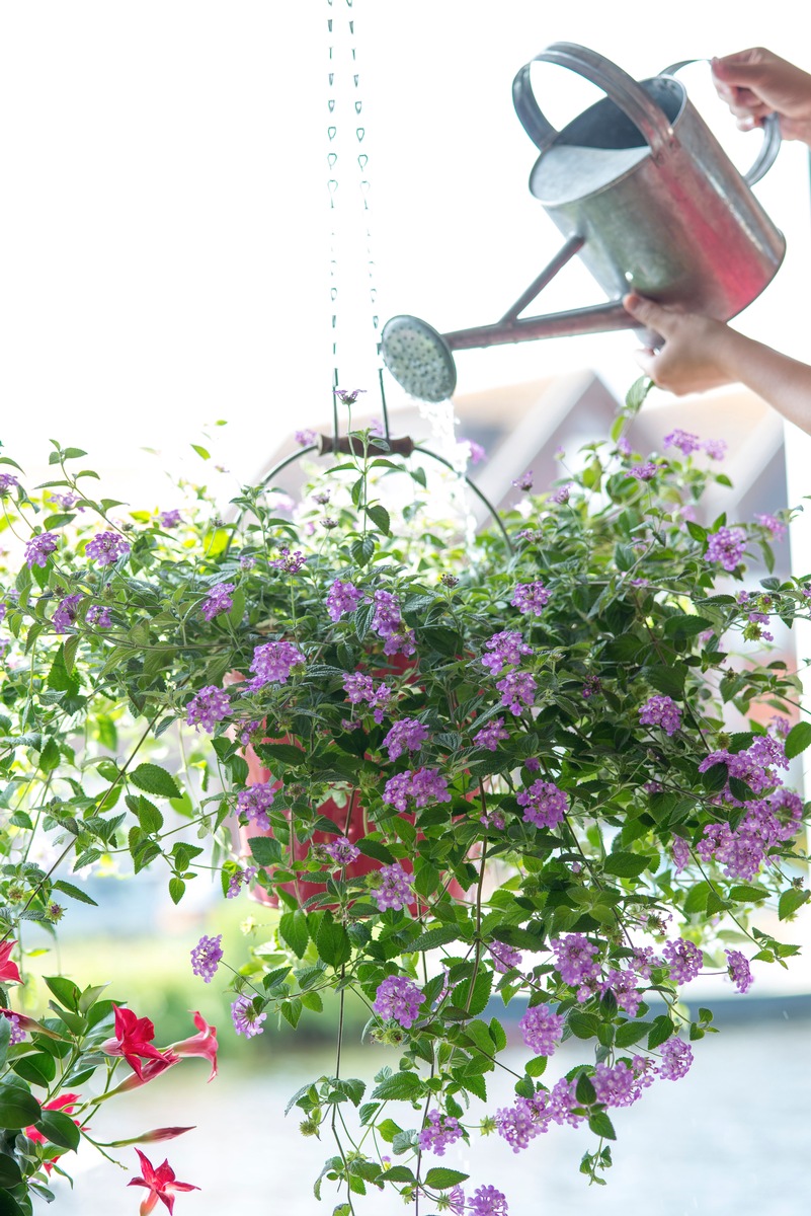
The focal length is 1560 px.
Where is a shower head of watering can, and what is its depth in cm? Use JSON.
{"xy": [418, 359], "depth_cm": 152.2}
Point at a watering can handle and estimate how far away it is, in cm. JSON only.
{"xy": [603, 81], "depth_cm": 139.6}
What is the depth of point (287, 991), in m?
1.163
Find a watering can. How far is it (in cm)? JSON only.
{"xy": [621, 218], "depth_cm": 147.8}
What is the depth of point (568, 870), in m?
1.173
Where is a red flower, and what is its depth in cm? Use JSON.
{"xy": [133, 1041], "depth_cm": 116.2}
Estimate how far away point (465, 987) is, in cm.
113.6
